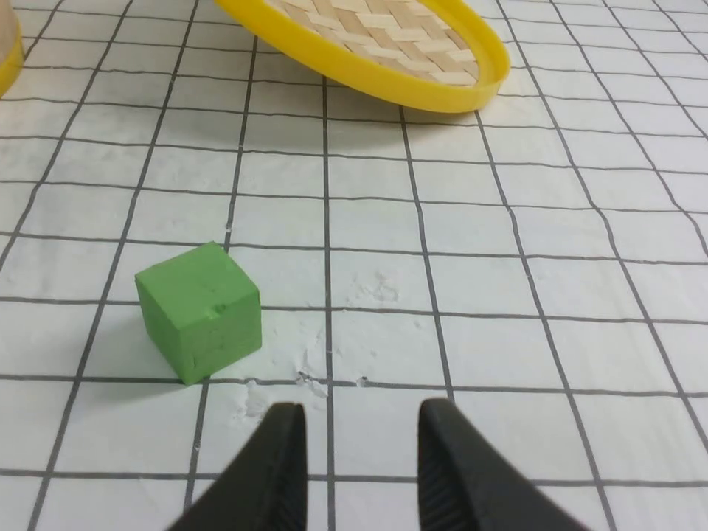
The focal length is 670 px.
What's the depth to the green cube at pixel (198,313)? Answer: Roughly 238 mm.
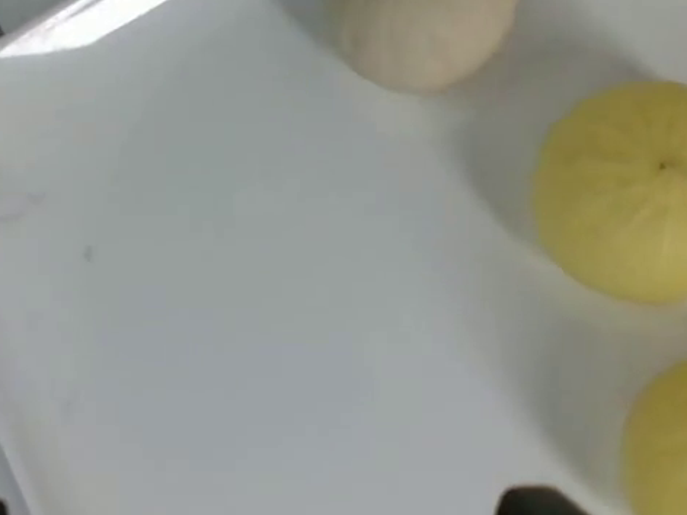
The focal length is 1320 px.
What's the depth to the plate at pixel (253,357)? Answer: Roughly 369 mm.
